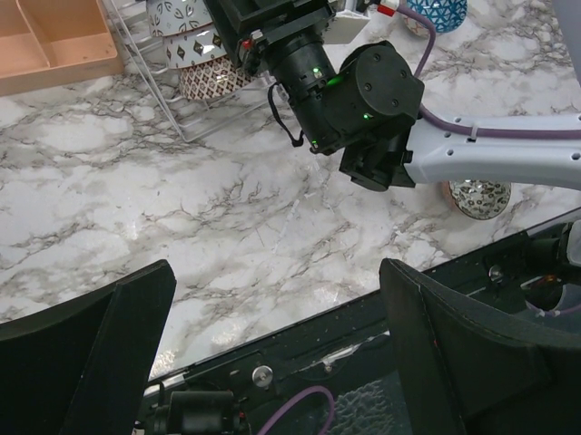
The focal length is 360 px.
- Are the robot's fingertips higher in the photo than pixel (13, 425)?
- yes
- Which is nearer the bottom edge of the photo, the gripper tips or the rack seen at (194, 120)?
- the gripper tips
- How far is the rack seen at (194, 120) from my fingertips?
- 43.3 cm
